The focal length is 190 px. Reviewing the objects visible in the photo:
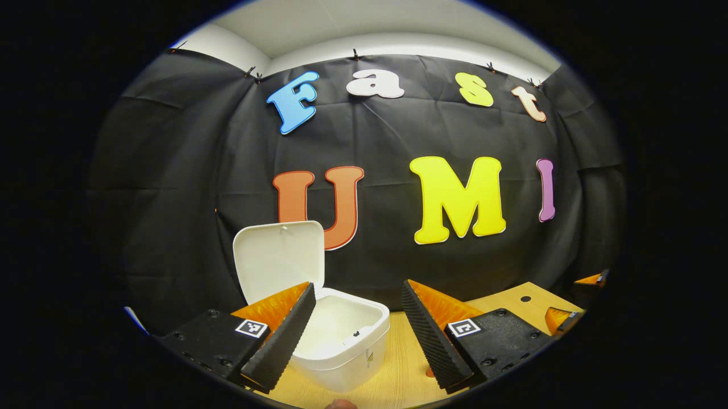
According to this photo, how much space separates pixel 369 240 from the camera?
522 millimetres

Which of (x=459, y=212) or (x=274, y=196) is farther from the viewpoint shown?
(x=274, y=196)

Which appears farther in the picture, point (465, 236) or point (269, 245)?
point (465, 236)

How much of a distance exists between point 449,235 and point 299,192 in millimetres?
483

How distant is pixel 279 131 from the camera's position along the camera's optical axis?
0.583 metres

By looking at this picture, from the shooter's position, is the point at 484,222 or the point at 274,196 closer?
the point at 484,222

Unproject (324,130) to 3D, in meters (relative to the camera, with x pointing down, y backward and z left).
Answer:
(-0.301, -0.567, 0.134)

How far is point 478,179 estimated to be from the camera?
480mm

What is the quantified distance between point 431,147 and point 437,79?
40.6cm

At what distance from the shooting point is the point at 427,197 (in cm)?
49.5

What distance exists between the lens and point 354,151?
1.808 ft

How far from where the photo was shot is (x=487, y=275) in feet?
1.655

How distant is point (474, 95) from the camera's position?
0.504 m

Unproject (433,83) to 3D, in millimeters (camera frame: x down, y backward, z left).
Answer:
(-570, -530, -284)

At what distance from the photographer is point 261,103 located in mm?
585

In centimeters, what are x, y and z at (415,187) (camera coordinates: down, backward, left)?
(-6.7, -50.4, -15.0)

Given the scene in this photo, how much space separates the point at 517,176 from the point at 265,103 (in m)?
1.074

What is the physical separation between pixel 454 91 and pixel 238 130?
89.4 cm

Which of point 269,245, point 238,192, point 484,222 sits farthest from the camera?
point 238,192

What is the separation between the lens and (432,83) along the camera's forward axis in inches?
20.90

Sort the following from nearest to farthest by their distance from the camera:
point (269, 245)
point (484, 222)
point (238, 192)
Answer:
1. point (269, 245)
2. point (484, 222)
3. point (238, 192)

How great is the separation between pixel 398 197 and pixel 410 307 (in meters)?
0.423

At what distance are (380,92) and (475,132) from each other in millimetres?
385
